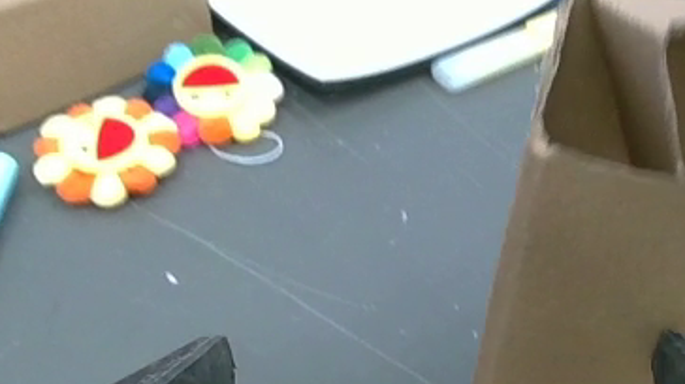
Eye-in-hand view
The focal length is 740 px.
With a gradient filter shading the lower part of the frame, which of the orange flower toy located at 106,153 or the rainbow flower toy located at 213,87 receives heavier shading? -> The orange flower toy
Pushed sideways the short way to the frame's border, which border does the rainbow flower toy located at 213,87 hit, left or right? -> Left
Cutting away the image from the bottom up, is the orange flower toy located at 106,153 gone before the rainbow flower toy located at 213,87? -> Yes
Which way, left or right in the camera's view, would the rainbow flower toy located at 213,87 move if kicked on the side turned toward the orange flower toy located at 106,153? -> Right
